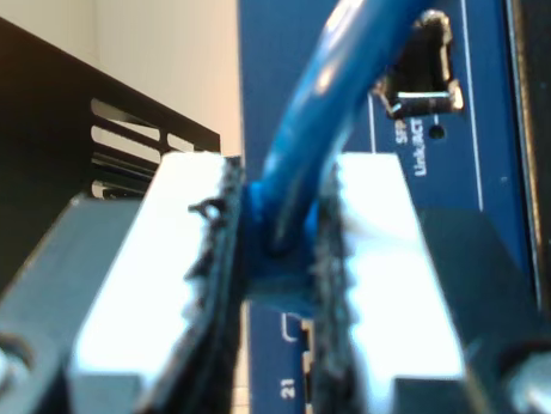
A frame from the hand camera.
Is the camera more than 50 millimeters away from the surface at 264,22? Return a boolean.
True
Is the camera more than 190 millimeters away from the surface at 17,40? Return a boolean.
True
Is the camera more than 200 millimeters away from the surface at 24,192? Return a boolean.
True
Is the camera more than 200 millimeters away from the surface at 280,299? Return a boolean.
False
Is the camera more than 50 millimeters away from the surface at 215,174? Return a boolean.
True
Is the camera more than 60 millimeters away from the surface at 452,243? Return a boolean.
True
